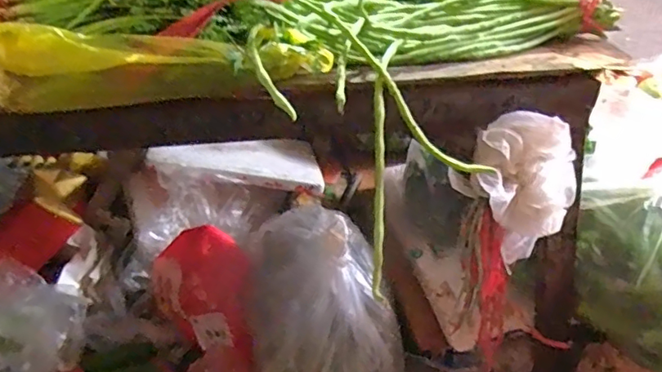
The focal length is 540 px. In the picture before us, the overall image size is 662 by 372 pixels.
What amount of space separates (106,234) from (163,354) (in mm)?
339

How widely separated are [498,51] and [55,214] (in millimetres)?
912

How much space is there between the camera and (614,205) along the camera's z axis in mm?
733

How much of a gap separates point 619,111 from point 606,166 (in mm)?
413

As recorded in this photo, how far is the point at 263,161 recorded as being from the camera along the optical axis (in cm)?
124.2

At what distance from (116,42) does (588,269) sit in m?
0.659

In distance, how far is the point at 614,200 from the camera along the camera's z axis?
0.750m

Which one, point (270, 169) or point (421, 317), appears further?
point (270, 169)

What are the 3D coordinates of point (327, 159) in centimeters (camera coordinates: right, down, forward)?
(-0.9, -6.5, 132.0)

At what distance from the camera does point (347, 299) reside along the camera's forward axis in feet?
2.580

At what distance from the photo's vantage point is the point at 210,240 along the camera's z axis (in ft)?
3.412

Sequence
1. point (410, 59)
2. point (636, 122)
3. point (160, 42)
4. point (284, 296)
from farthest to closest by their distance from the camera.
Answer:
1. point (636, 122)
2. point (284, 296)
3. point (410, 59)
4. point (160, 42)

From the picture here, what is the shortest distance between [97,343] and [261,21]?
2.636ft

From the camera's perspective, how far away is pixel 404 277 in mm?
1011

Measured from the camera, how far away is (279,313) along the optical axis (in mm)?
869

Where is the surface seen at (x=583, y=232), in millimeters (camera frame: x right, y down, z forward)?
(352, 65, 750)

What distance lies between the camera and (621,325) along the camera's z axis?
2.388 ft

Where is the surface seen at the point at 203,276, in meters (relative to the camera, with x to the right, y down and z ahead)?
(-0.248, 0.175, 1.045)

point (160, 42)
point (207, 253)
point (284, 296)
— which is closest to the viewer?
point (160, 42)

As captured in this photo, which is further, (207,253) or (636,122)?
(636,122)

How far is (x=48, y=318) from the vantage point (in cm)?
100.2

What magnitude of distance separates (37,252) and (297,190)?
0.554 meters

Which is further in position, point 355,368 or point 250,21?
point 355,368
